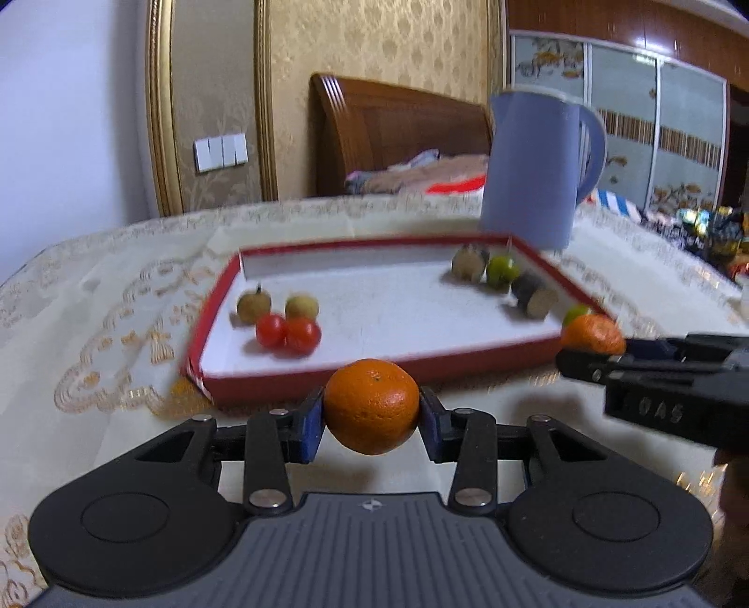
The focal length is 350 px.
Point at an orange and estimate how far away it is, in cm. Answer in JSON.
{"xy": [370, 400], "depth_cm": 12.3}
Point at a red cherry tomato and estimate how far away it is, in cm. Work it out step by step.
Position in the image: (303, 332)
Edges: (304, 318), (304, 354)
Size in pixels = 354 - 318 = 36 px
Physical size ≈ 2.6 cm
Distance = focal length * physical size / size in pixels = 350 * 2.6 / 36 = 25.3 cm
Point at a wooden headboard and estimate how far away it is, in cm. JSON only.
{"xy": [375, 125], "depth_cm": 130.4}
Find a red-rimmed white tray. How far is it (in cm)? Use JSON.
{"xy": [391, 300], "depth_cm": 32.1}
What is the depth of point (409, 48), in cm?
144.3
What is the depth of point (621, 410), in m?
0.12
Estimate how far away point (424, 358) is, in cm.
20.7
